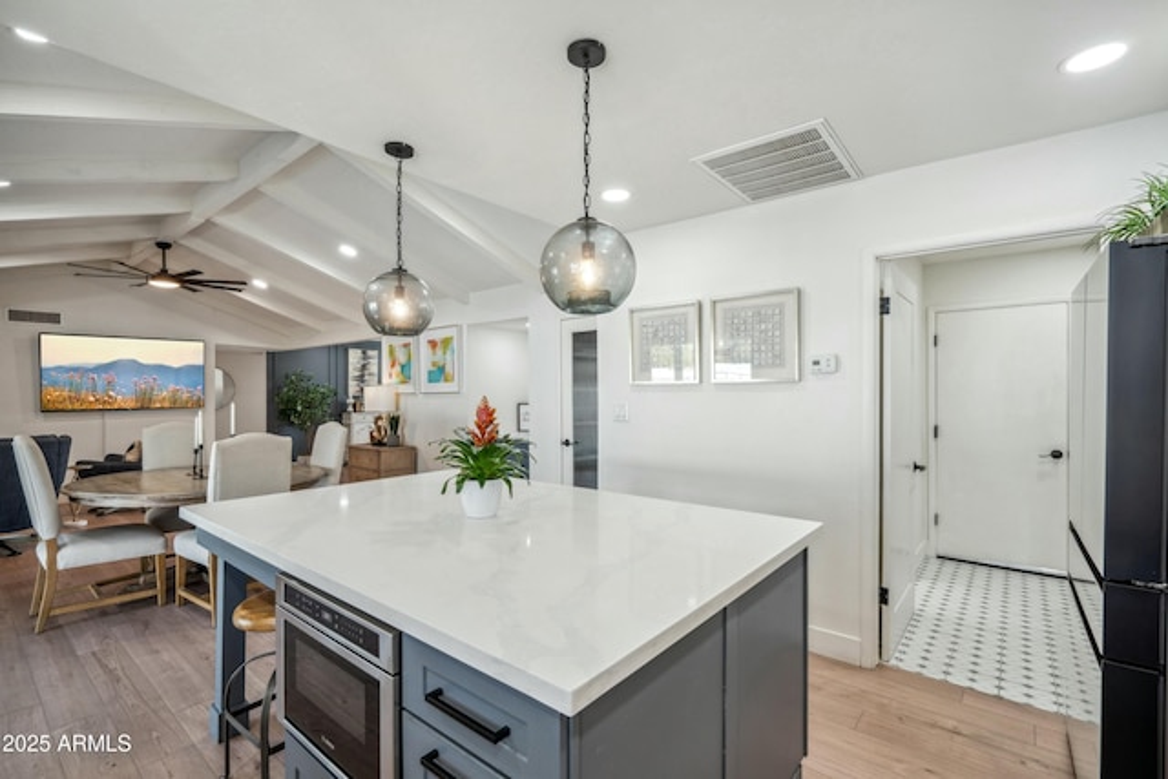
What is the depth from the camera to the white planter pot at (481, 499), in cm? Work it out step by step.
Edge pixels: (459, 495), (502, 495)
True span parallel to the image plane ≈ 15.1 cm
Apparent span = 502 − 459 = 43 px
Focal length ≈ 540 px
Distance = focal length × true span / apparent span = 540 × 15.1 / 43 = 189.6 cm
